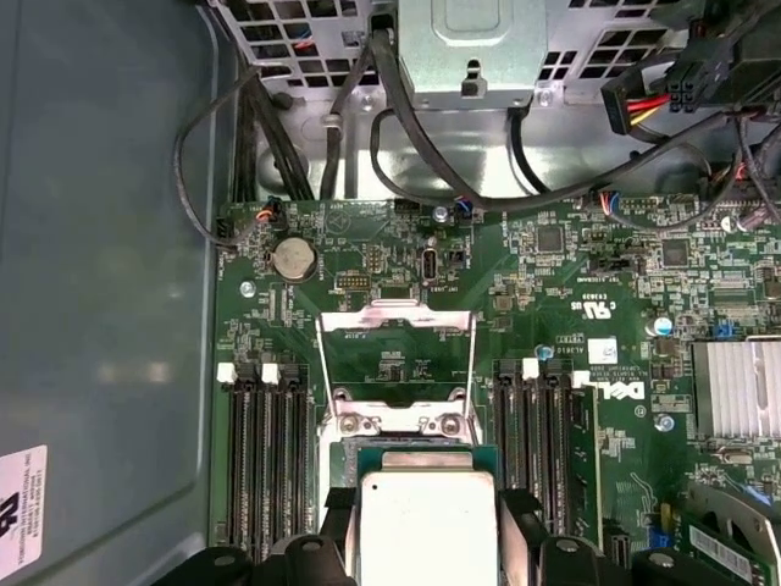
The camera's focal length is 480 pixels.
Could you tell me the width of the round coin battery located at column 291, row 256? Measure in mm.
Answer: Maybe 23 mm.
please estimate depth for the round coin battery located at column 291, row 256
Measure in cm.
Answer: 23.2 cm from the camera.
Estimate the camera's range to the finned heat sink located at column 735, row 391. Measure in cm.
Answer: The finned heat sink located at column 735, row 391 sits about 20.8 cm away.
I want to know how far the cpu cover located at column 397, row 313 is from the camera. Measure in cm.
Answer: Close to 22.7 cm.
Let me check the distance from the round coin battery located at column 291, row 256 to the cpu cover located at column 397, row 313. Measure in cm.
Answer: Somewhere around 5.8 cm.
